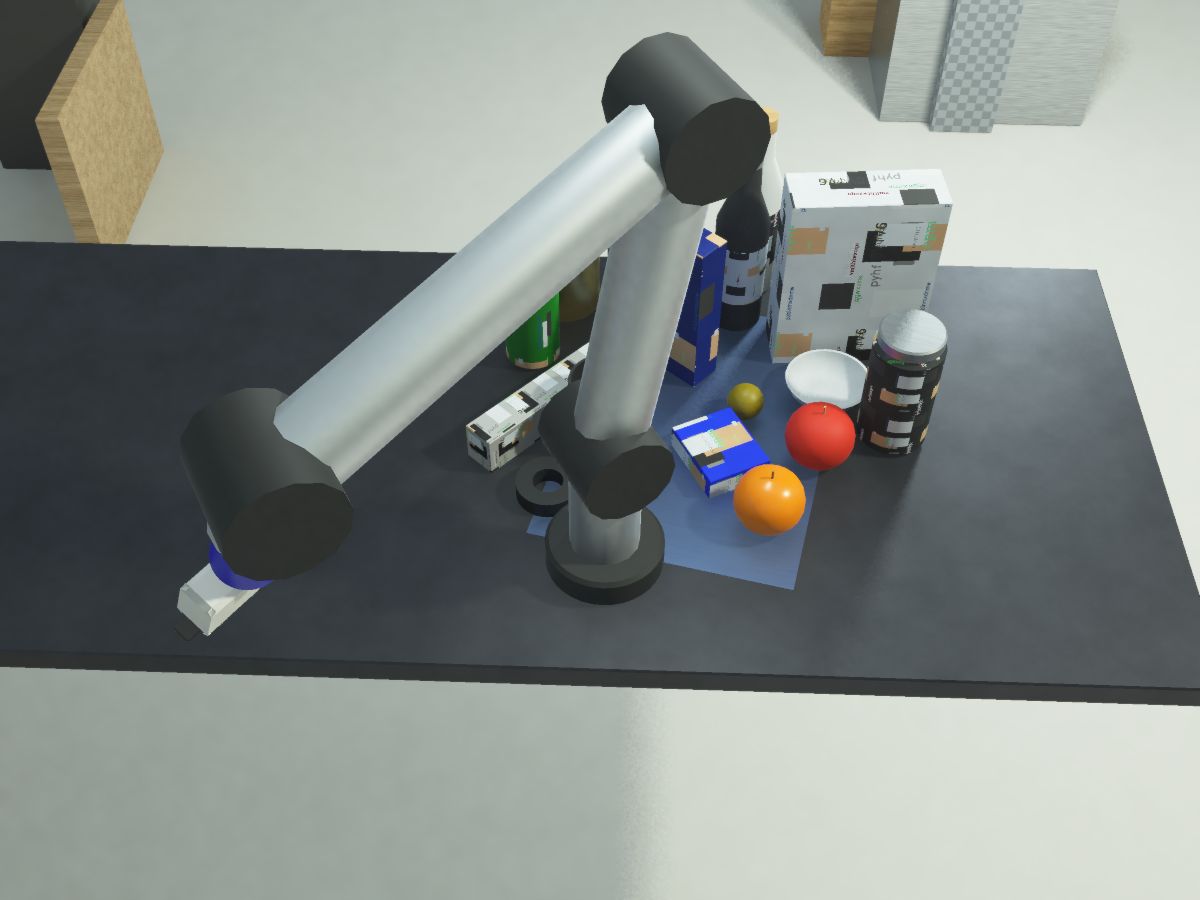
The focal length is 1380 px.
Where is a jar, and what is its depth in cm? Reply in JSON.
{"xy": [901, 381], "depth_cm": 138.5}
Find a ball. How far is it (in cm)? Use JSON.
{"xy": [745, 401], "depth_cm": 147.7}
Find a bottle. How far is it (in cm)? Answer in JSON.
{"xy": [744, 253], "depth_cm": 151.6}
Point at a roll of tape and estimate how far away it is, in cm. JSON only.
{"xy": [537, 497], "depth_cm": 140.5}
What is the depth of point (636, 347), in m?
1.13
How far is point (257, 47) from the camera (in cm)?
352.0
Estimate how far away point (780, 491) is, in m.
1.35
